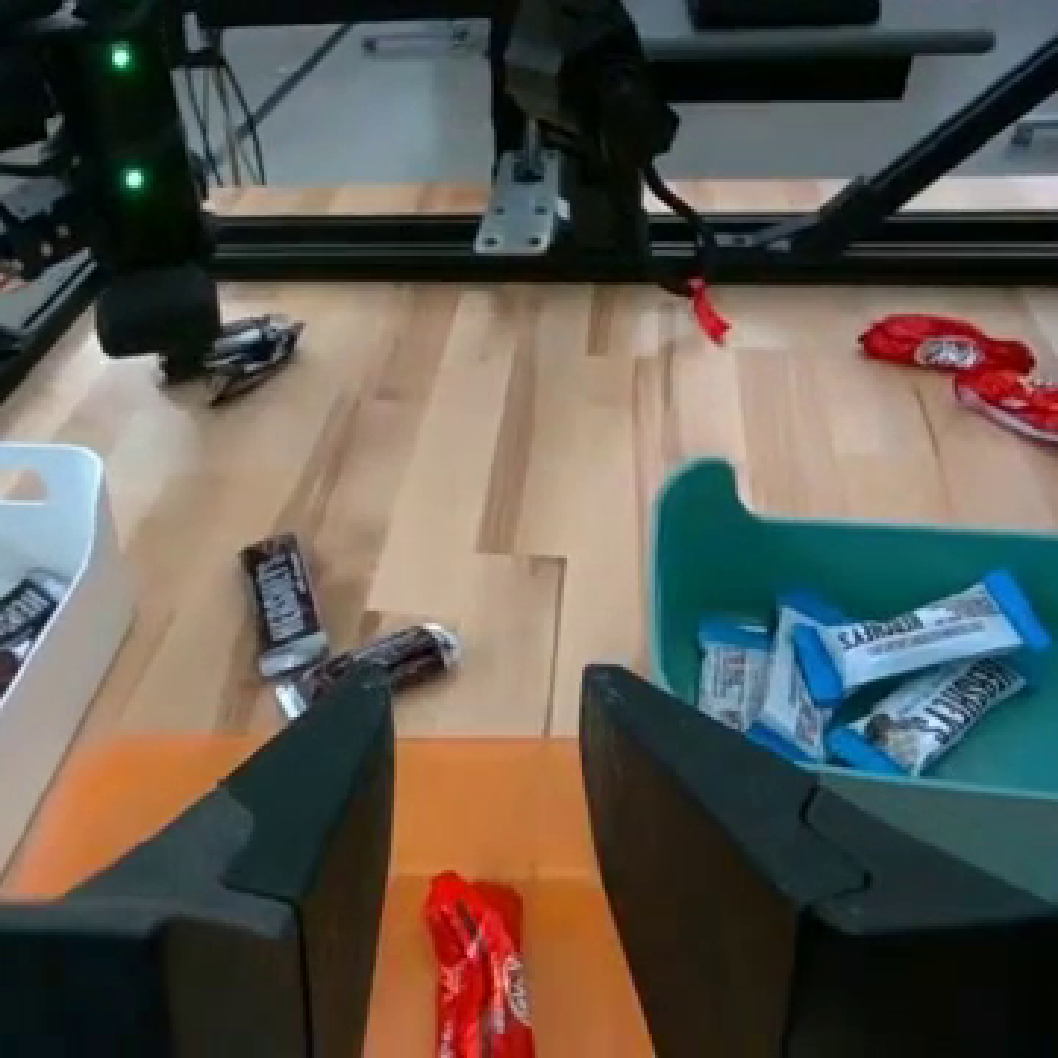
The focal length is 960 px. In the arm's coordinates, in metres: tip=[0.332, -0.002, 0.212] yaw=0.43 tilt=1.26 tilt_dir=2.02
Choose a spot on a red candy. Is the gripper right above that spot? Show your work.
Red candy: at (474, 909)
Going straight down, the gripper lands: below the picture
Offset right in the picture ≈ -0.002 m
Offset up in the picture ≈ 0.088 m
Picture right, in the arm's axes = (cos(yaw), sin(yaw)) = (cos(0.43), sin(0.43)) = (0.909, 0.417)
Picture up, in the arm's axes = (-sin(yaw), cos(yaw)) = (-0.417, 0.909)
Move = offset right × picture right + offset up × picture up = -0.002 × (0.909, 0.417) + 0.088 × (-0.417, 0.909) = (-0.039, 0.079) m
Target = tip + move = (0.332, -0.002) + (-0.039, 0.079) = (0.293, 0.077) m
Length of the move = √((-0.039)² + 0.079²) = 0.088 m
Lined up (within 0.02 m)? 0.088 ≥ 0.02, so no
